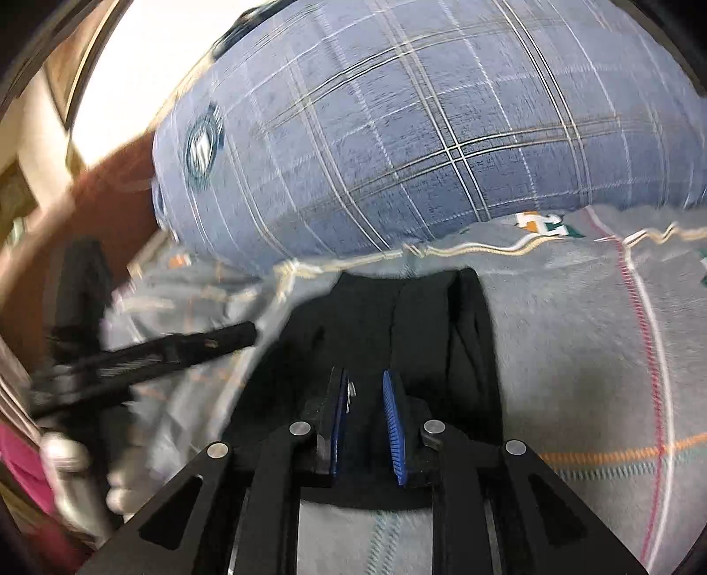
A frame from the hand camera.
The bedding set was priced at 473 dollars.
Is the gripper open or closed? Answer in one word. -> Open
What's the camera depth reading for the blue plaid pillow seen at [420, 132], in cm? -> 28.1cm.
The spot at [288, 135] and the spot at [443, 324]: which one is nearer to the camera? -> The spot at [443, 324].
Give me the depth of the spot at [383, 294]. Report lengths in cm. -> 20.4cm.
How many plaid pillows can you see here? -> There is one plaid pillow.
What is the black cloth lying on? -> It is lying on a grey fabric cover with colourful stitched lines.
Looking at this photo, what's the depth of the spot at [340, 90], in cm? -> 28.2cm.
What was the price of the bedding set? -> 473 dollars
